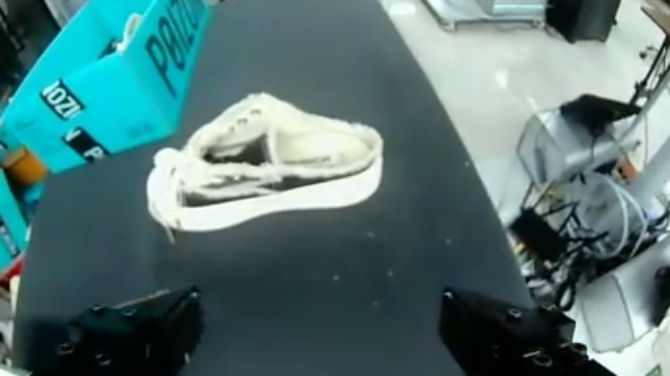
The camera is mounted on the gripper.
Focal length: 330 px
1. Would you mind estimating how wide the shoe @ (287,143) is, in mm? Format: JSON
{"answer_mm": 120}
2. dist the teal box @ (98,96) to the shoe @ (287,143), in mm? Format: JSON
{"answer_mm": 274}
